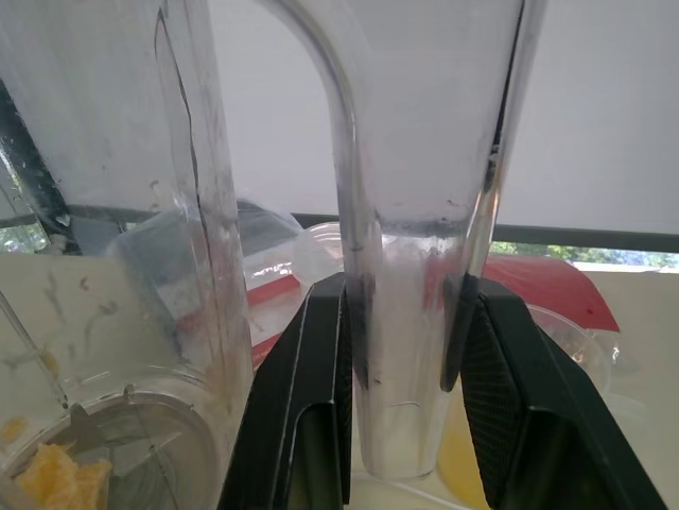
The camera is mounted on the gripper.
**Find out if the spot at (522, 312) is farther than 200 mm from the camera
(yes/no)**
No.

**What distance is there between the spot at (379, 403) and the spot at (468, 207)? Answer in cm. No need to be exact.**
5 cm.

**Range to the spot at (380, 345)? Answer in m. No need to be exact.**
0.08 m.

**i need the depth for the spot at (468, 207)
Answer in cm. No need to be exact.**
7 cm.

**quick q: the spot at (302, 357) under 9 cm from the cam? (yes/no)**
Yes.

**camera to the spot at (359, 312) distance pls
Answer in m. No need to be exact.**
0.08 m.

